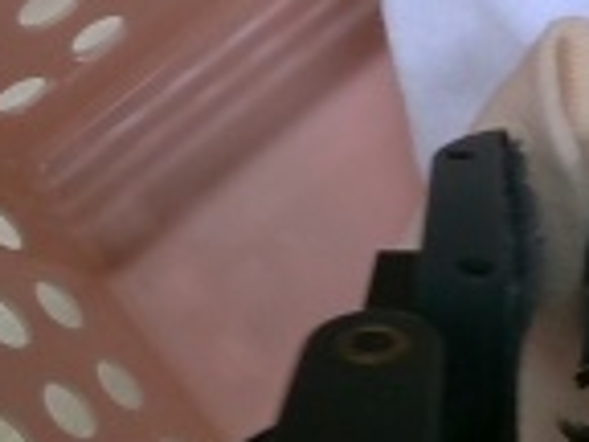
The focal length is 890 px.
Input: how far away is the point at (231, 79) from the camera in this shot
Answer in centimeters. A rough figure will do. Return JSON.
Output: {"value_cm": 16}
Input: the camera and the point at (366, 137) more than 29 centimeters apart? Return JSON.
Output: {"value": false}
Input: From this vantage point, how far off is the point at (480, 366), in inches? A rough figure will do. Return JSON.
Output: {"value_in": 3}
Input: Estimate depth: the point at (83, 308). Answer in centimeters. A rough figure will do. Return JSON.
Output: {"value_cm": 15}
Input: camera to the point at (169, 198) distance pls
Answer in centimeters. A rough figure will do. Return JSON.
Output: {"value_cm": 16}
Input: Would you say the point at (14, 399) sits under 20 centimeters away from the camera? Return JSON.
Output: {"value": true}
